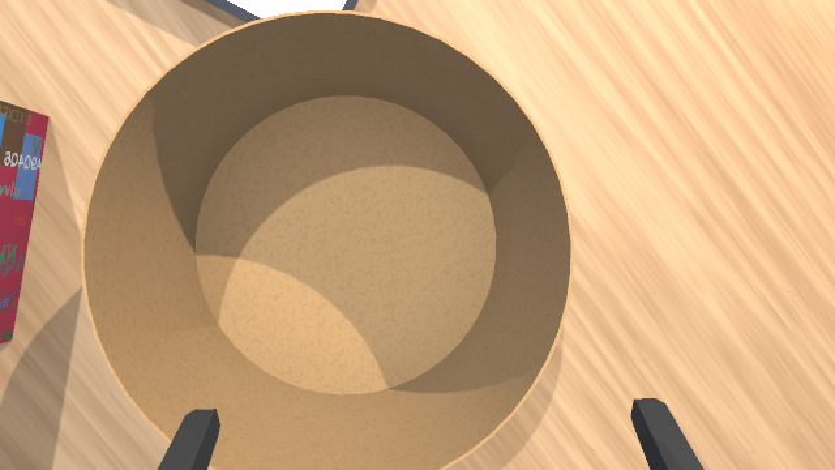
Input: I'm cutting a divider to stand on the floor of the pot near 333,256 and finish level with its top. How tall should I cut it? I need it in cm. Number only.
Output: 11.4
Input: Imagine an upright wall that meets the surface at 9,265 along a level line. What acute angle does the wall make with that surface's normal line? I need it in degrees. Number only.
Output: 90
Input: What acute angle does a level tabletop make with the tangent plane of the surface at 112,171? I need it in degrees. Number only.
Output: 90
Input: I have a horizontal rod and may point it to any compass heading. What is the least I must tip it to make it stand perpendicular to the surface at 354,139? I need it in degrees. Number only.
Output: 90
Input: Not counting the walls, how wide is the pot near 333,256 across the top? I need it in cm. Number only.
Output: 17.1
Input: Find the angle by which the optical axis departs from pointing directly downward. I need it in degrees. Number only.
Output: 4
